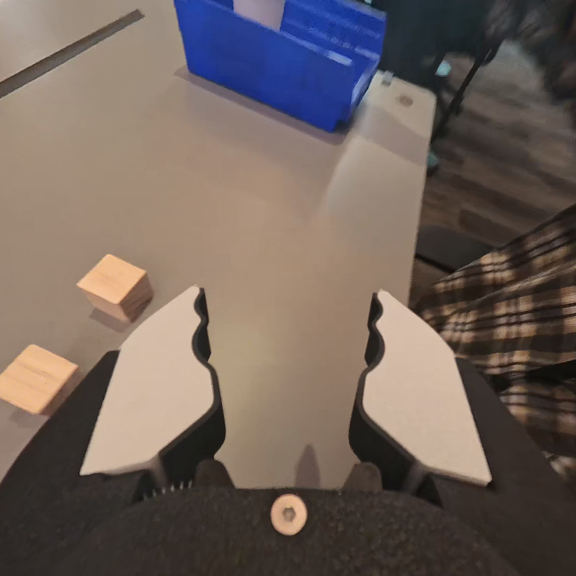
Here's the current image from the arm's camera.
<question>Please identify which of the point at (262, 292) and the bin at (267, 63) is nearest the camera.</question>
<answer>point at (262, 292)</answer>
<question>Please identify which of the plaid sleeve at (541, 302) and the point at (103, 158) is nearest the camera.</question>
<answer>plaid sleeve at (541, 302)</answer>
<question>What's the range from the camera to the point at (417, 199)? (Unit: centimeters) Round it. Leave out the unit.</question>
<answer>46</answer>
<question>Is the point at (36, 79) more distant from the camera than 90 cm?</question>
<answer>no</answer>
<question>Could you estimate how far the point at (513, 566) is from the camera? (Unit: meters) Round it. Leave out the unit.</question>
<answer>0.04</answer>
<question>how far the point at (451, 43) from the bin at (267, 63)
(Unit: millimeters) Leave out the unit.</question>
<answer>1930</answer>
